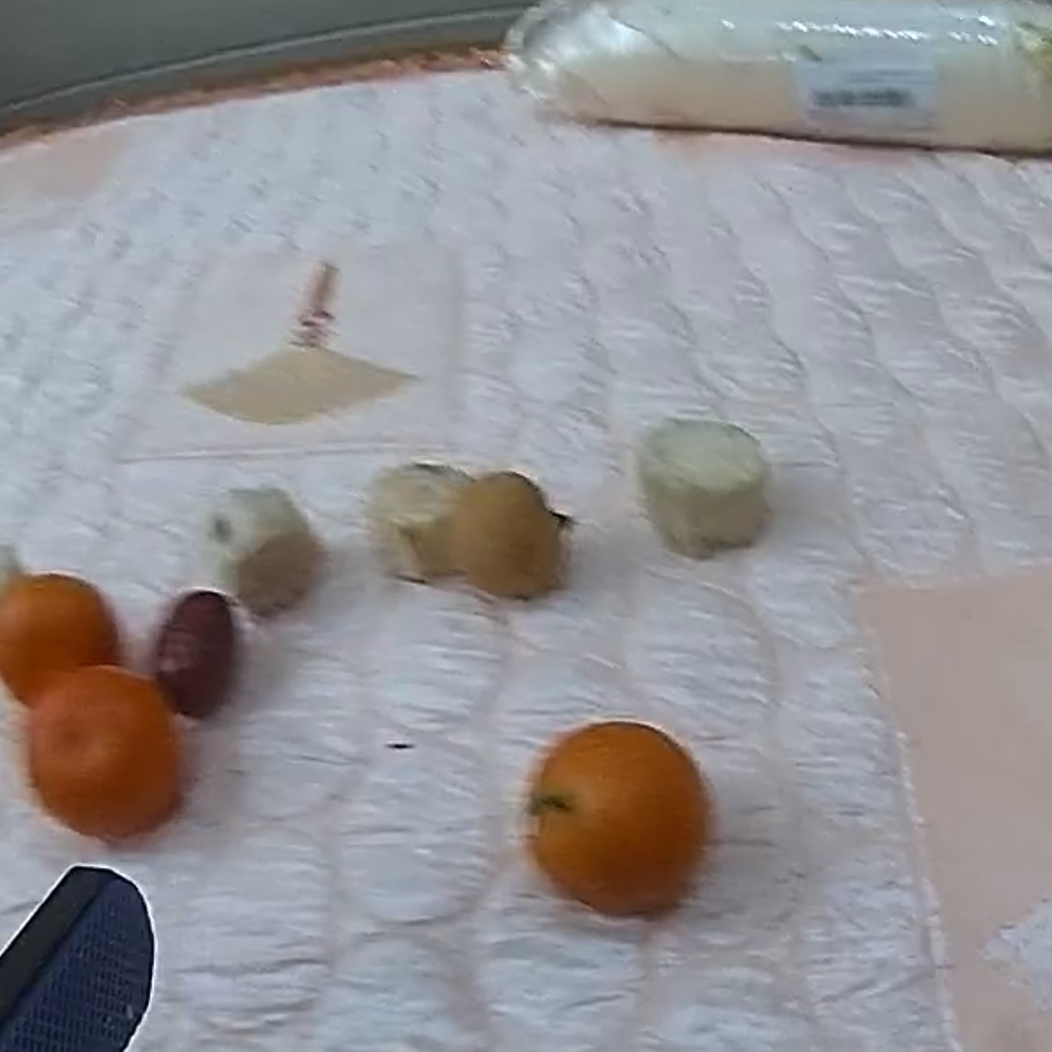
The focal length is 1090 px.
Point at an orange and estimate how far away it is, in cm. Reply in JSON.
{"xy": [614, 805], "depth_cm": 17.2}
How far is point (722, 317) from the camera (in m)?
0.335
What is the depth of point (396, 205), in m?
0.422
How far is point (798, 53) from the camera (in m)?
0.400
